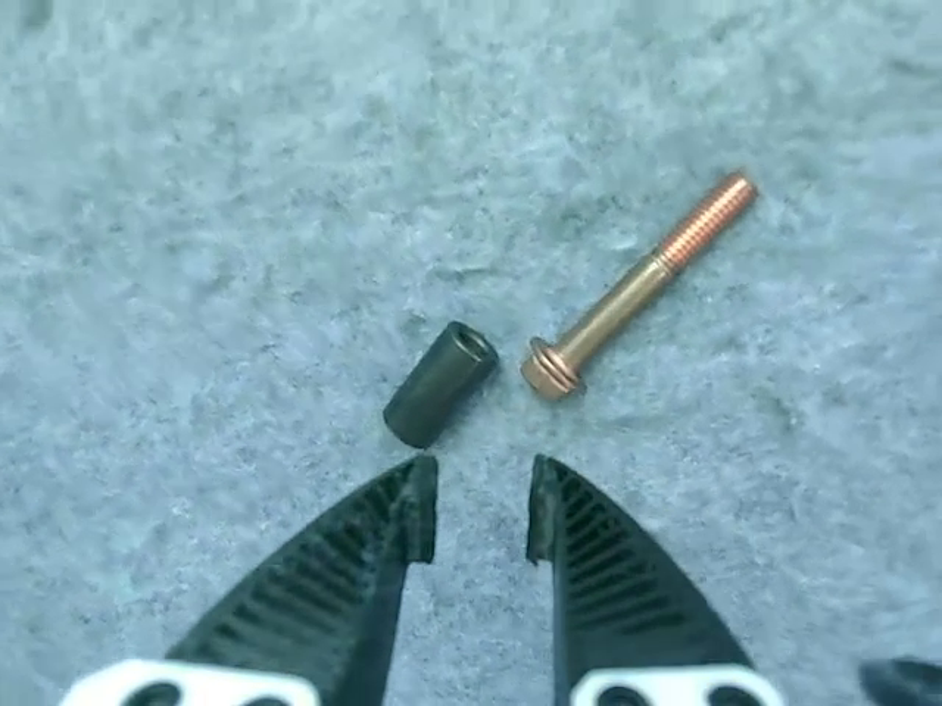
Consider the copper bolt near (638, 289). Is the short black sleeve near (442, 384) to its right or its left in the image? left
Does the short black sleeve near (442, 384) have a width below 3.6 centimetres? yes
